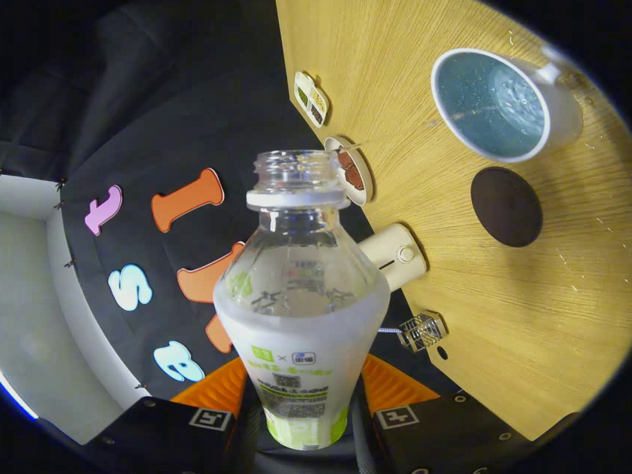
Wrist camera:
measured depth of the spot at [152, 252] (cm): 75
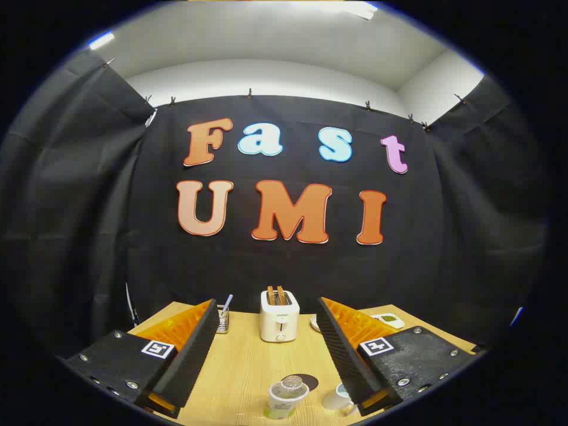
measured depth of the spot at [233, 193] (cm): 86
